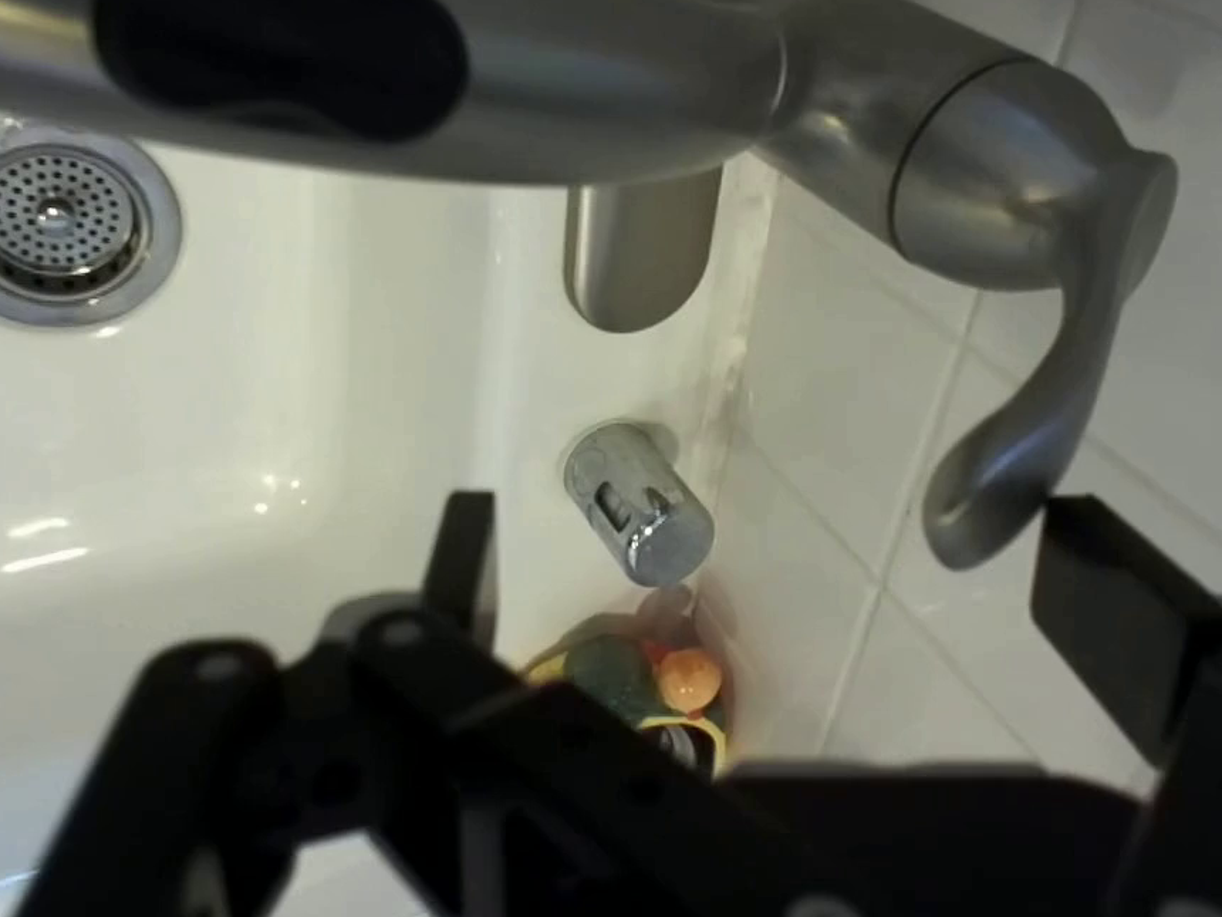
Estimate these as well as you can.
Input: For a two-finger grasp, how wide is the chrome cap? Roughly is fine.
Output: ~43 millimeters
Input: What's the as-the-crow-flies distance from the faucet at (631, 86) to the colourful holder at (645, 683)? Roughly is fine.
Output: ~396 millimeters
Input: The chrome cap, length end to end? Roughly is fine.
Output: ~78 millimeters
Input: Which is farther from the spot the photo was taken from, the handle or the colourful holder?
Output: The colourful holder
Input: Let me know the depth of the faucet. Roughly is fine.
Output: ~153 millimeters
